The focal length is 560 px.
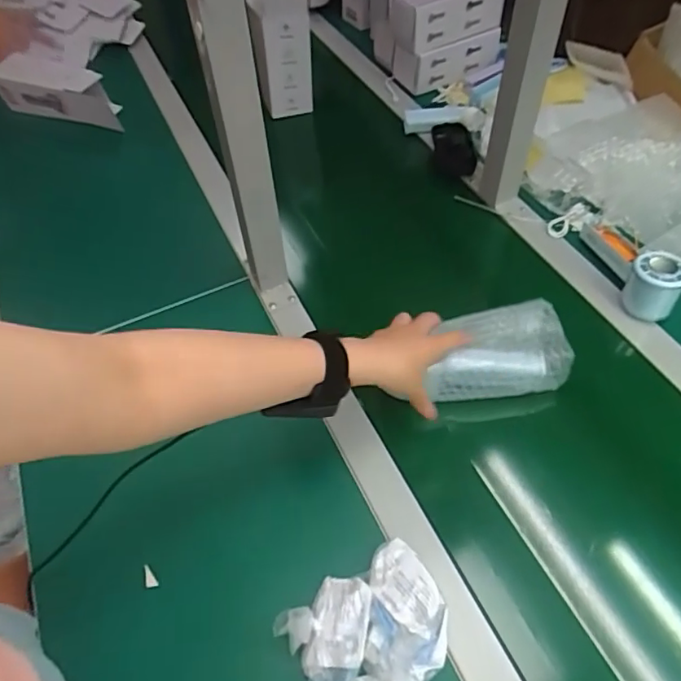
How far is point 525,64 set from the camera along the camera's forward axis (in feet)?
2.11

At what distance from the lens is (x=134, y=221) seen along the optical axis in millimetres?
1164

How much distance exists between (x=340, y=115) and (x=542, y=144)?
0.37 m

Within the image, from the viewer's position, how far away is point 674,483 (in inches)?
34.08

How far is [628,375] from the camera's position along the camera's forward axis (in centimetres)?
81.4

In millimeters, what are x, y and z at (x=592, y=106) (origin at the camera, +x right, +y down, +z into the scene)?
(403, -375, 882)

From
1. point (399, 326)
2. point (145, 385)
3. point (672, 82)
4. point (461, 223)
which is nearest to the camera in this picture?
point (145, 385)

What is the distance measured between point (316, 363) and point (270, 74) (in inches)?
25.32

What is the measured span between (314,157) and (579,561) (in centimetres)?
83.2

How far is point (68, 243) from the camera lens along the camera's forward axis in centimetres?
123.0

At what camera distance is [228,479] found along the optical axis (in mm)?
524

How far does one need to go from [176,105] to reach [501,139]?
0.60 meters

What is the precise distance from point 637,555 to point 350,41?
1.09 m

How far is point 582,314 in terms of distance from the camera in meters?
0.76

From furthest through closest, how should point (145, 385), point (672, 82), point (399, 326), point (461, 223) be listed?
point (672, 82) → point (461, 223) → point (399, 326) → point (145, 385)

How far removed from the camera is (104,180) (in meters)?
1.11

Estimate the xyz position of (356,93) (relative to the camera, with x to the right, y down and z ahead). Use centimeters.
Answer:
(2.9, -45.1, 100.1)

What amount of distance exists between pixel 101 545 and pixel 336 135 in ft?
2.49

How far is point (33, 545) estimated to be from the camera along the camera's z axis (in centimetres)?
49.2

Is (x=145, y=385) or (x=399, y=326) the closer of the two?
(x=145, y=385)

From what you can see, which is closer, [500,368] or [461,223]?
[500,368]

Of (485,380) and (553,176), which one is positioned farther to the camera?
(553,176)

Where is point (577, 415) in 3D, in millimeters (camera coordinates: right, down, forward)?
(377, 118, 894)
